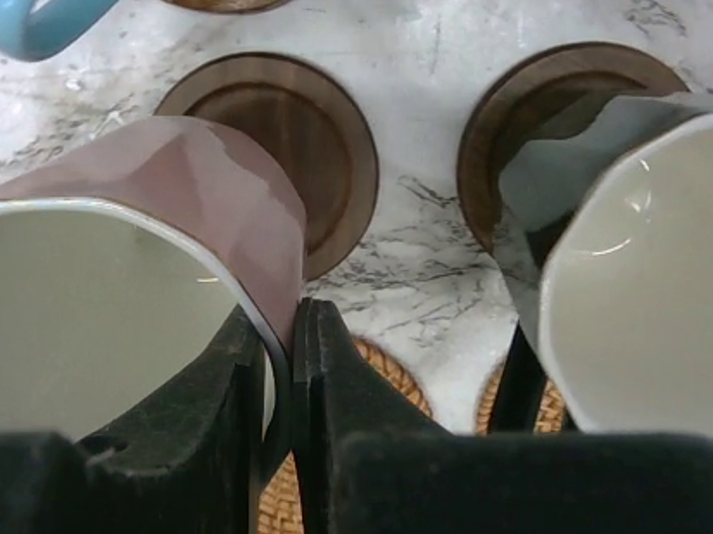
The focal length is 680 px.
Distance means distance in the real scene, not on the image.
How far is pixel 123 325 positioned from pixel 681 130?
145 millimetres

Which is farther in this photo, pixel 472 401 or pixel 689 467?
pixel 472 401

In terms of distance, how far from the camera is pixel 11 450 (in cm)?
3.4

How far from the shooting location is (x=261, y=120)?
245 mm

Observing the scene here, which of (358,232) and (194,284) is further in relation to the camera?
(358,232)

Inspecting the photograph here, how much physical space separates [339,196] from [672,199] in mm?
114

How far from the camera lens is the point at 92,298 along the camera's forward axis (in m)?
0.18

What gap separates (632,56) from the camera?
23.7 centimetres

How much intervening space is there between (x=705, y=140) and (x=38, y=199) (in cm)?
12.6

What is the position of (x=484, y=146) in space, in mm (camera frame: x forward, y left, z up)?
(247, -46, 44)

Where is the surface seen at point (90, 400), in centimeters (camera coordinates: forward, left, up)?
(17.0, 6.7, -3.4)

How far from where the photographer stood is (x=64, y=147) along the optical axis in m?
0.25

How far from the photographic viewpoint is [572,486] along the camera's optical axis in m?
0.03

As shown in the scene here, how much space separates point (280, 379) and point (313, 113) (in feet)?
0.48

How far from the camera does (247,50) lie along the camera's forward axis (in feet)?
0.80

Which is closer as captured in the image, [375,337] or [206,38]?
[206,38]

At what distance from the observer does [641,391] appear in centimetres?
17.7

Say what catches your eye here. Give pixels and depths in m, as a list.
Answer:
- black cup [693,279]: 0.212 m
- pink-white cup [73,303]: 0.175 m
- dark coaster [297,140]: 0.247 m
